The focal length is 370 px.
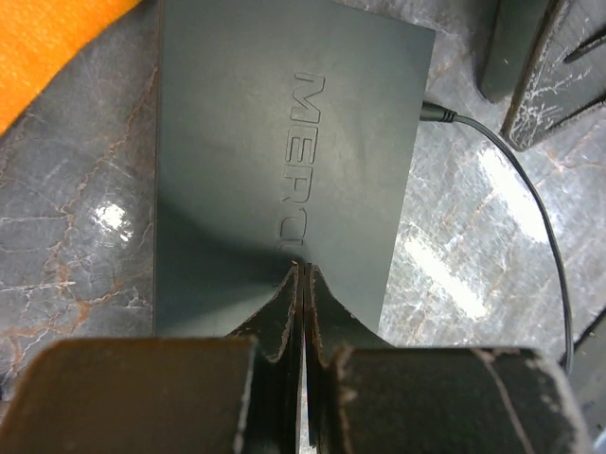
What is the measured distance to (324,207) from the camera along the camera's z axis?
148 millimetres

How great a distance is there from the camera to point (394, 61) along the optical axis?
0.455 ft

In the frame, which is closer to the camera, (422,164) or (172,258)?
(172,258)

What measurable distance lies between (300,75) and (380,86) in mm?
32

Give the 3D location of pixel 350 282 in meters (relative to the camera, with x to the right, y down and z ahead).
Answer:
(0.019, 0.024, 0.164)

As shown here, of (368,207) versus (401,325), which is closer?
(368,207)

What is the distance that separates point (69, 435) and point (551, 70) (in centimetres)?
15.8

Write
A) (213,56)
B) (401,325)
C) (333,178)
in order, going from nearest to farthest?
(213,56), (333,178), (401,325)

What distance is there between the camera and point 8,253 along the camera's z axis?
135 millimetres

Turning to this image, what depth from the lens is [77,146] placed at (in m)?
0.133

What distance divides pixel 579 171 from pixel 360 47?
0.182 meters

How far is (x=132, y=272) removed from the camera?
0.153 metres

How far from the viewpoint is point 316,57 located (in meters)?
0.129

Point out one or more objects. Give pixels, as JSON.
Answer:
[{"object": "thin black cord", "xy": [538, 201]}]

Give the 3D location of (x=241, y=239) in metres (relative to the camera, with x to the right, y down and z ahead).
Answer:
(-0.025, 0.004, 0.141)

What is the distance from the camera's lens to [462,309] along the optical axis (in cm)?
23.0

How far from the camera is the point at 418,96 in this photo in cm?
14.7

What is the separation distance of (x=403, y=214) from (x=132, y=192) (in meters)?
0.128
